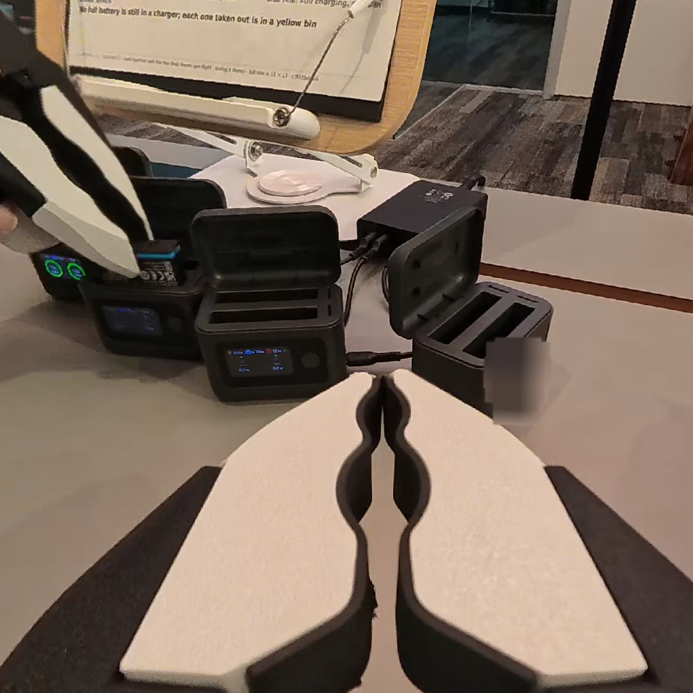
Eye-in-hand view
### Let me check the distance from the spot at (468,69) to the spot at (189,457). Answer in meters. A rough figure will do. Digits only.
4.56

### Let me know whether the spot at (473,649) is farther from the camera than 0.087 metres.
no

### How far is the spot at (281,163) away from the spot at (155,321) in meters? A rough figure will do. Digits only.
0.34

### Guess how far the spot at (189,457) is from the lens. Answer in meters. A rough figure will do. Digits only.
0.28

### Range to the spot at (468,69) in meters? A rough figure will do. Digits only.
4.25

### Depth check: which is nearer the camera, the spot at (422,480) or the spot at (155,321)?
spot at (422,480)

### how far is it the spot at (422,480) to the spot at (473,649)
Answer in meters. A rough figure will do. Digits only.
0.03

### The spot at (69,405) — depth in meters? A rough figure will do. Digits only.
0.32

